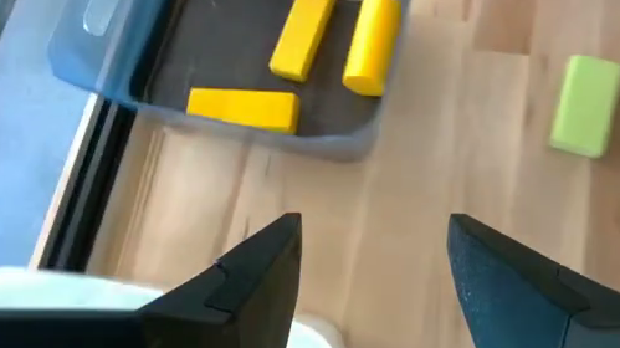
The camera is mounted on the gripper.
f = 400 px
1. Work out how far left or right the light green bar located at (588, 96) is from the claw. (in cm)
From here, 14.0 centimetres to the right.
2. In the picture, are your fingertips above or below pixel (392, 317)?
In the picture, the fingertips are above pixel (392, 317).
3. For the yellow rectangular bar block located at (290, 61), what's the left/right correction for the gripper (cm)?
That's 4.8 centimetres to the left.
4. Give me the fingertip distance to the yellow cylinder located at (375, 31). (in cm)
My estimate: 18.2 centimetres.
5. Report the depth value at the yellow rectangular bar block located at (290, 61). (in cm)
That's 27.2 centimetres.
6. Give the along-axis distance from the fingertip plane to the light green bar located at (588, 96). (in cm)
Something like 15.0 centimetres.
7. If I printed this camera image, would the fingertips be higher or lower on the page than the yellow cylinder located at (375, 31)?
In the camera image, the fingertips appear lower than the yellow cylinder located at (375, 31).
